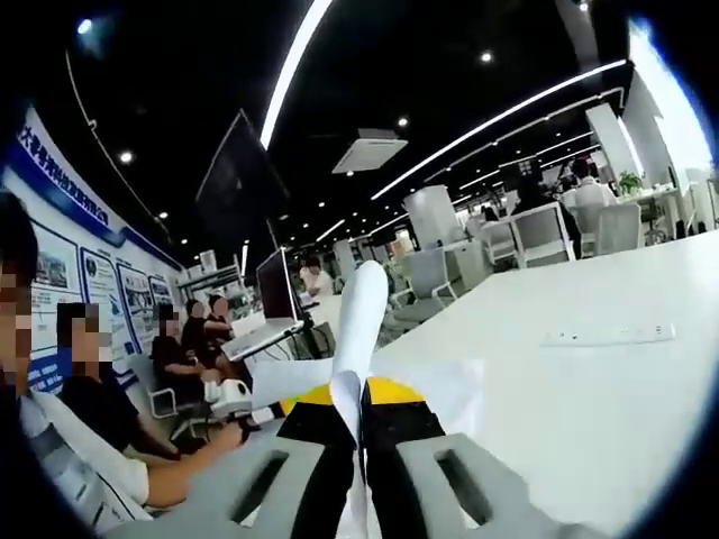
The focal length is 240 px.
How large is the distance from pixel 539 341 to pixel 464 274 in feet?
10.80

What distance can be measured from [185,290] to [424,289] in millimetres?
4953

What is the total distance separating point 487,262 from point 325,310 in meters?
2.65

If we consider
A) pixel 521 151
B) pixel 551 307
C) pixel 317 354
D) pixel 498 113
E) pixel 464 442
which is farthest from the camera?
pixel 521 151

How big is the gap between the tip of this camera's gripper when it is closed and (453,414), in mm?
260

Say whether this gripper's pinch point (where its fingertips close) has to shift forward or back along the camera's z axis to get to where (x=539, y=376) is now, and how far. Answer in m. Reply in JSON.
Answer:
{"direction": "forward", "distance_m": 0.139}

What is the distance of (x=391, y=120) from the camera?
117.57 inches

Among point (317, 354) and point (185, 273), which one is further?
point (185, 273)

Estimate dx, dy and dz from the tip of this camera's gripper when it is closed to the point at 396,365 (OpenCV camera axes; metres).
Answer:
(0.075, 0.167, 0.404)

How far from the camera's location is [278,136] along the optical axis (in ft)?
8.56

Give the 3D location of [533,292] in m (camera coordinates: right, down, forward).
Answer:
(0.543, 0.062, 0.597)

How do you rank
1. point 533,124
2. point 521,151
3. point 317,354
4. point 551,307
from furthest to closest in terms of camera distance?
point 521,151
point 533,124
point 317,354
point 551,307

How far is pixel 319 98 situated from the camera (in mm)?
2148

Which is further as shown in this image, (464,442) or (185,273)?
(185,273)

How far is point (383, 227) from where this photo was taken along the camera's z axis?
18.469 feet

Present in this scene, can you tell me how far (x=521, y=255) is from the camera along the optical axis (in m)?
1.53

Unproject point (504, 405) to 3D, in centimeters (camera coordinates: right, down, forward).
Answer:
(20.8, 19.1, 25.2)

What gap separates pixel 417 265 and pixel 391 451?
8.399 feet

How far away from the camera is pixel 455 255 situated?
3.43 meters

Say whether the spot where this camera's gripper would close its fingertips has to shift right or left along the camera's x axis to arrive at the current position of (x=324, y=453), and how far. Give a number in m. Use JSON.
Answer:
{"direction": "left", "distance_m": 0.024}

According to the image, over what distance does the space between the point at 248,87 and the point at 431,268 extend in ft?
8.71

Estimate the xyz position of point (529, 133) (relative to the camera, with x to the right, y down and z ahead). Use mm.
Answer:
(4200, -3462, 3949)

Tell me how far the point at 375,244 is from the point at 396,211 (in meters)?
1.02

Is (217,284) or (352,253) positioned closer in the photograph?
(217,284)

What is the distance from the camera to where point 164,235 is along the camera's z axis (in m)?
3.43

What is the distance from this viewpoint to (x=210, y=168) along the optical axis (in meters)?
0.75

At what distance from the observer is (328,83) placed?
6.377 feet
